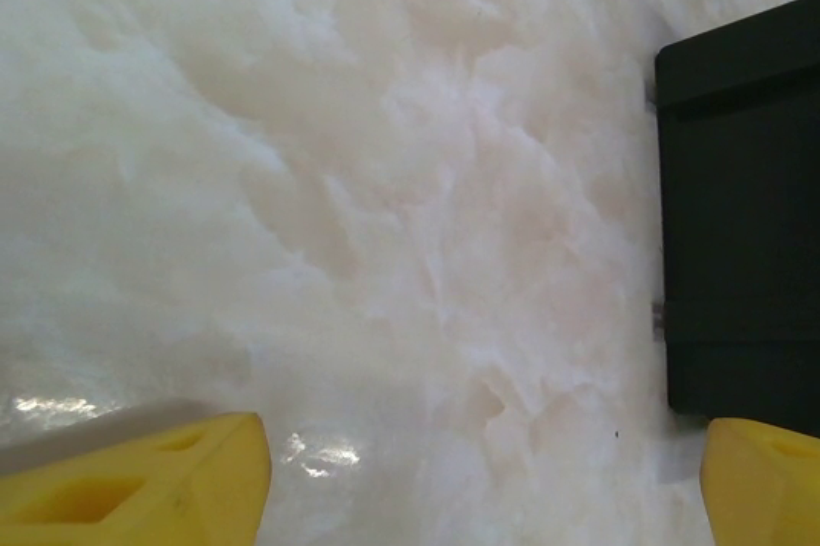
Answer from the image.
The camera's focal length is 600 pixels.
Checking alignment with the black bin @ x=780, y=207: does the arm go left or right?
Right.
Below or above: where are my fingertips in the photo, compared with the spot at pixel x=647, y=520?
Above.
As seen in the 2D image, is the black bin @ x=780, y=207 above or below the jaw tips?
Above.
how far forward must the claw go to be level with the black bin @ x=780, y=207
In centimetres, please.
11.4 cm.
